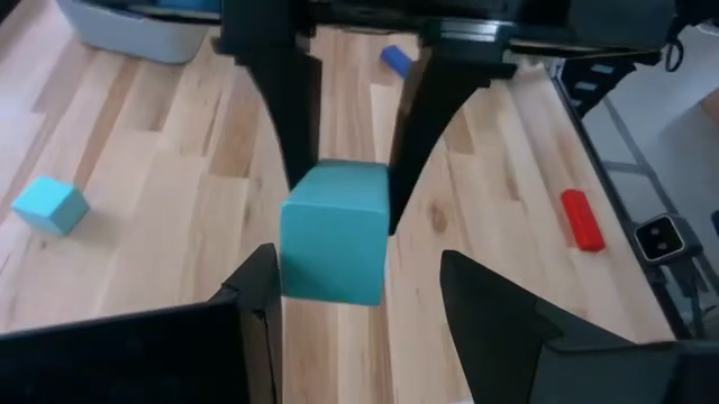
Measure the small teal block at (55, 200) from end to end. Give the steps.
Real size ≈ 4.1 cm
Edge pixels: (33, 226), (70, 184)
Size in the image = √((70 - 33)² + (226 - 184)²) = 56 px
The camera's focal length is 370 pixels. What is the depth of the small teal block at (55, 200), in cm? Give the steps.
Distance from the camera = focal length × real size / size in the image = 370 × 4.1 / 56 = 27.1 cm
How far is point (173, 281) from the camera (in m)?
0.285
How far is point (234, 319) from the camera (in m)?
0.043
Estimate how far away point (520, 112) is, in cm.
52.4
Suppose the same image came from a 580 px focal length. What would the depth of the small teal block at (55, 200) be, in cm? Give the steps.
Distance from the camera = focal length × real size / size in the image = 580 × 4.1 / 56 = 42.5 cm
